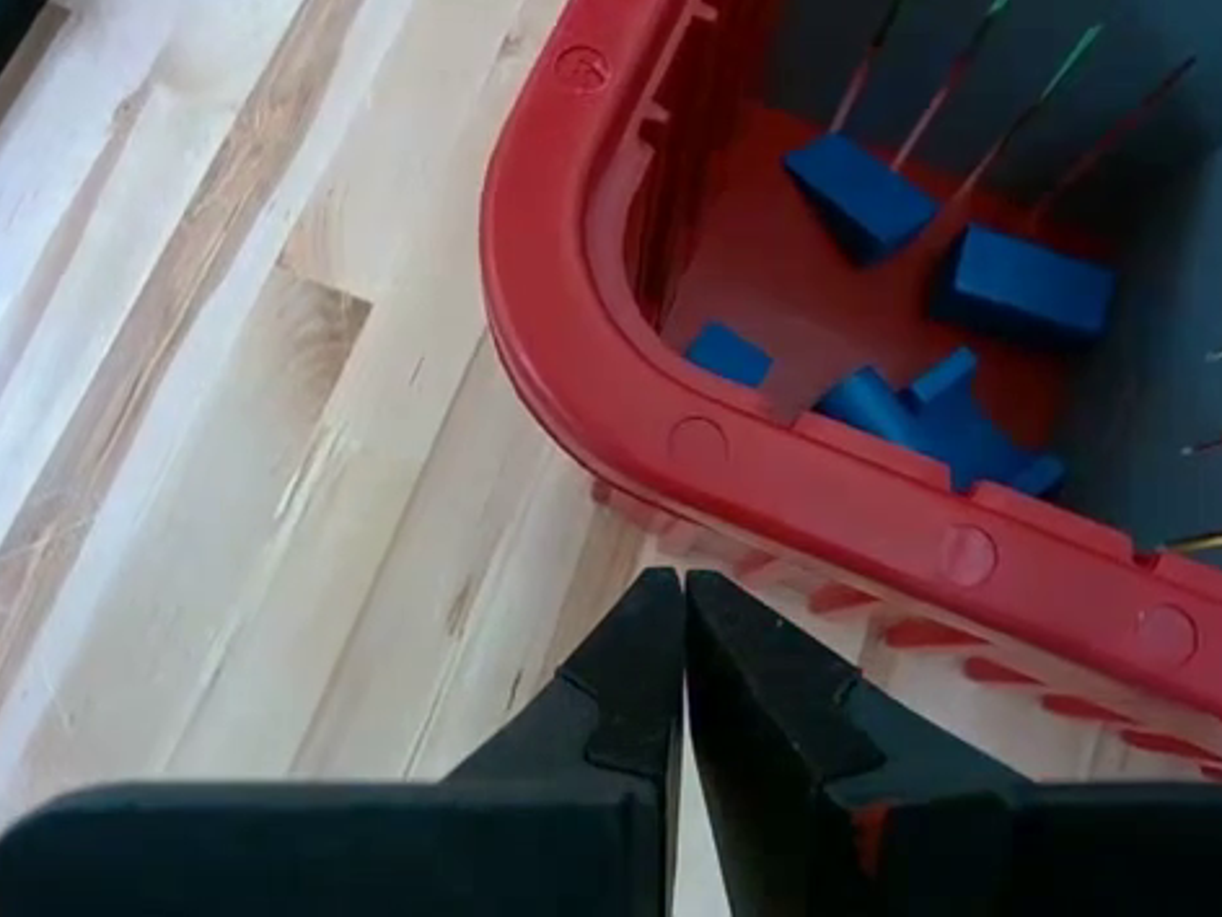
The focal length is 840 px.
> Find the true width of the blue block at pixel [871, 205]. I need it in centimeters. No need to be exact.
3
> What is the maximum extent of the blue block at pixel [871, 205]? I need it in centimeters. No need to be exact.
6
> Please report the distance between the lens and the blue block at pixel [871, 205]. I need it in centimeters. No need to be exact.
34
